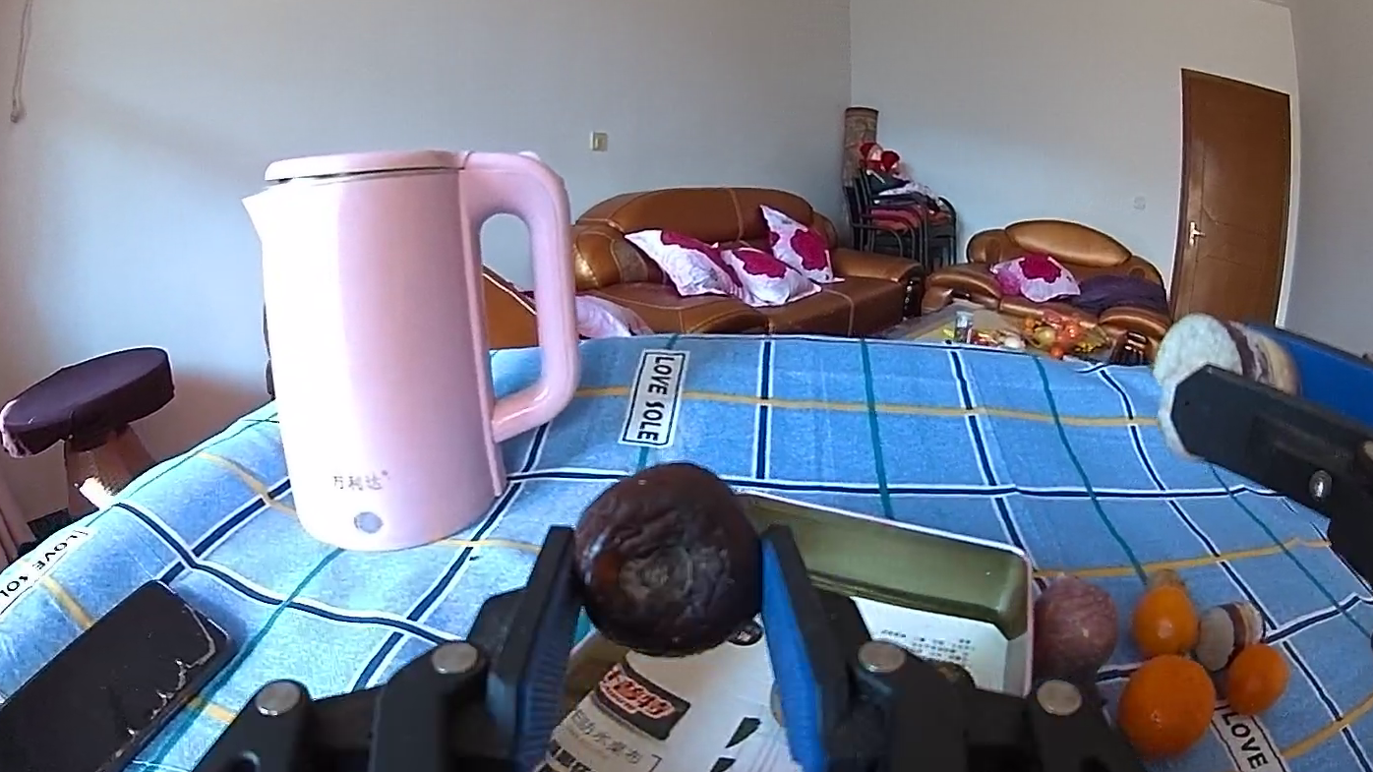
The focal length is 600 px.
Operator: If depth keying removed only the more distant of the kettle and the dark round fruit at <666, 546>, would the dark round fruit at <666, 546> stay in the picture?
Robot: yes
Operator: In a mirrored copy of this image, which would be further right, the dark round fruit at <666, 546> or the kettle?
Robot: the kettle
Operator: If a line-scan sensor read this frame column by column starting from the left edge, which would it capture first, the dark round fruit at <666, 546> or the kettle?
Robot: the kettle
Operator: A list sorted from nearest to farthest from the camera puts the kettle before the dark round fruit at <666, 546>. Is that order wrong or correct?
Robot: wrong
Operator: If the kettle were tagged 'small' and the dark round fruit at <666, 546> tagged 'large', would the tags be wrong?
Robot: yes
